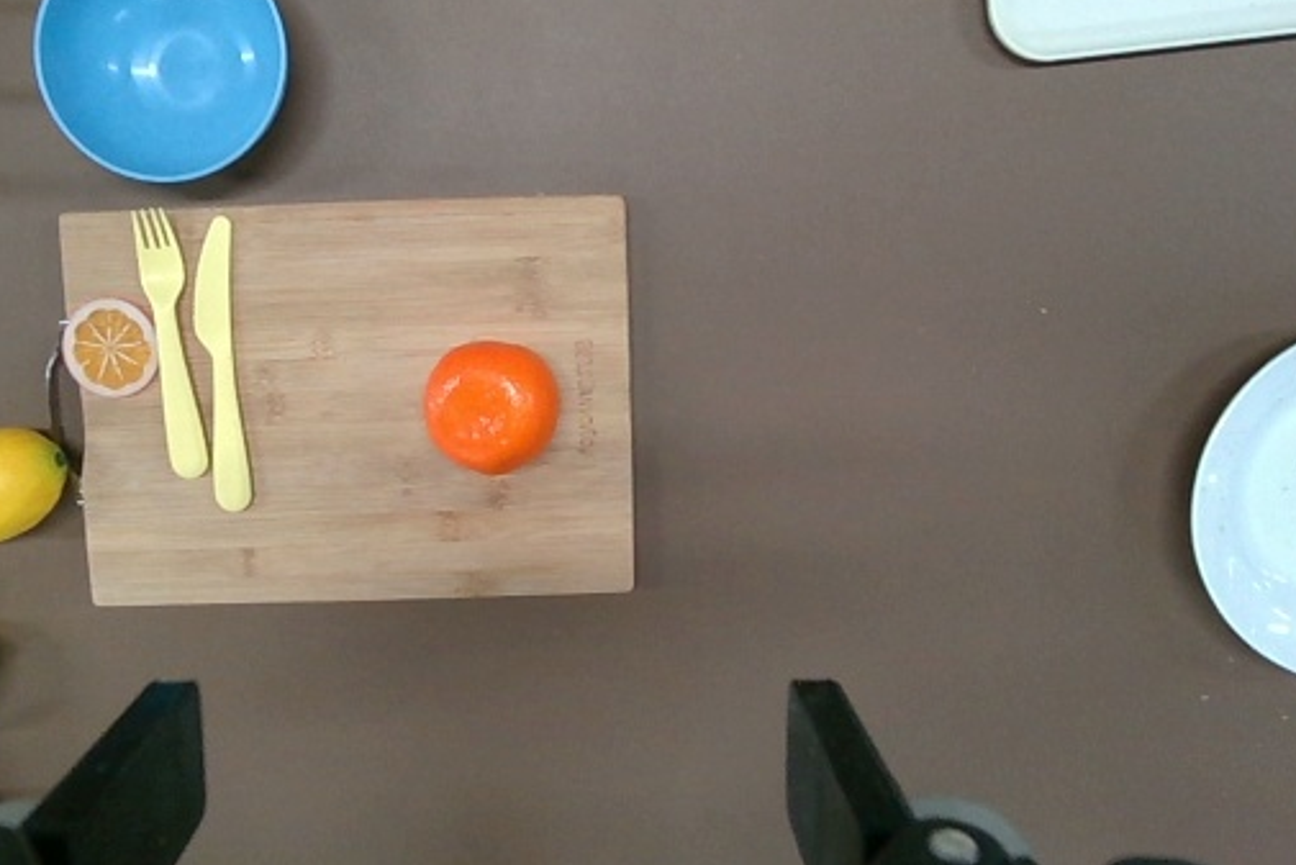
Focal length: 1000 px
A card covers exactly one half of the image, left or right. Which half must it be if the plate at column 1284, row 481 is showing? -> left
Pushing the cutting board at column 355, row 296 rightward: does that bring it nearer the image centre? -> yes
